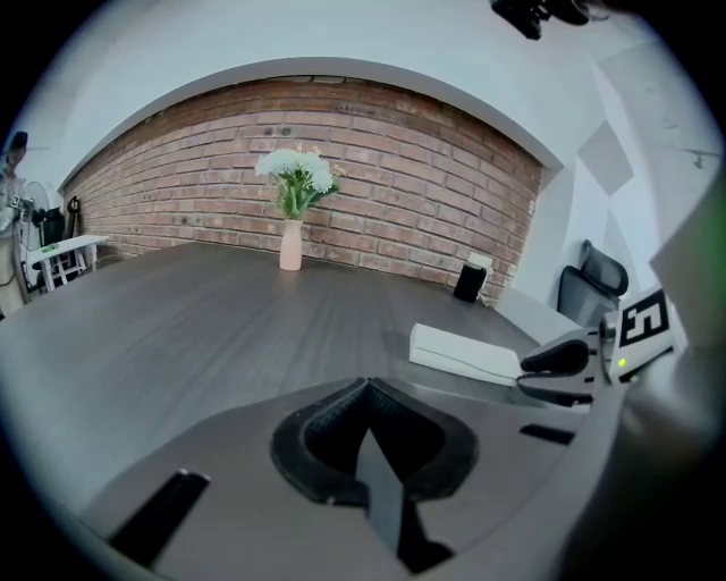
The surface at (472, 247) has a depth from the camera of 60.5 centimeters.
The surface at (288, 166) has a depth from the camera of 27.8 centimeters.
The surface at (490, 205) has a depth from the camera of 54.6 centimeters.
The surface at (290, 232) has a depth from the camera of 40.3 centimeters.
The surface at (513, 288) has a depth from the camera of 48.6 centimeters.
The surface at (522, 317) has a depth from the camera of 43.1 centimeters.
